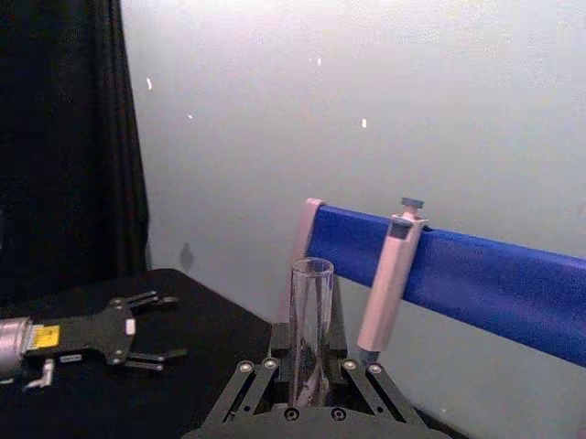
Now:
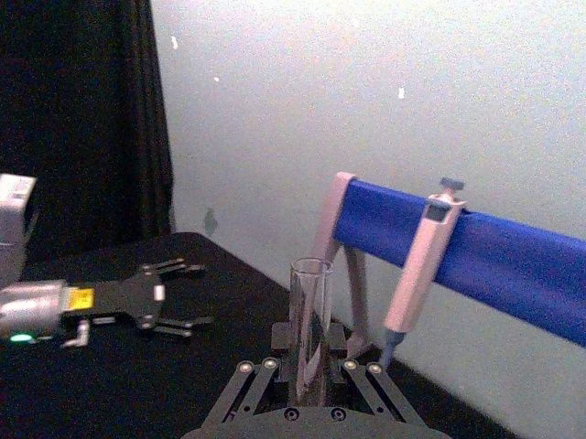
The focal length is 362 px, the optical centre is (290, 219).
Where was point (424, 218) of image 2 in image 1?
[388, 236]
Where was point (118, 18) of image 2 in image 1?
[94, 61]
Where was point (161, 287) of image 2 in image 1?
[132, 321]
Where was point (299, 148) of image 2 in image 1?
[272, 179]
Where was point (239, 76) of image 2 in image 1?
[212, 113]
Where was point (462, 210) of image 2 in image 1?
[424, 227]
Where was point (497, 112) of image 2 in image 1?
[450, 139]
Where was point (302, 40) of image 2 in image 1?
[271, 79]
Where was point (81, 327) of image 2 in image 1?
[46, 366]
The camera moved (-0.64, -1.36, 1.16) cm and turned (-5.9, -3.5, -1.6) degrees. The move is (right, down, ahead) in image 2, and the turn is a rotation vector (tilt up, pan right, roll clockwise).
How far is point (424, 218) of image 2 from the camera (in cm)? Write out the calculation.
Same point in image 1: (388, 236)
Lens distortion: small
With the camera's turn undone = (388, 236) rotated by (5.9, 3.5, 1.6) degrees = (412, 202)
Disparity in y = 202 − 218 = -16 px
Pixels from centre = 202 − 219 = -17 px
Depth = (focal length × move down − pixels from centre × move ahead) / disparity = (362 × (-1.36) − (-17) × 1.16) / (-16) = (-492.32 − (-19.72)) / (-16) = -472.6 / (-16) = 29.5 cm
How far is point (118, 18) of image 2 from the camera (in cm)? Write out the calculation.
Same point in image 1: (94, 61)
Lens distortion: small
With the camera's turn undone = (94, 61) rotated by (5.9, 3.5, 1.6) degrees = (117, 15)
Disparity in y = 15 − 18 = -3 px, too small to triangulate
Depth ≈ 84.6 cm
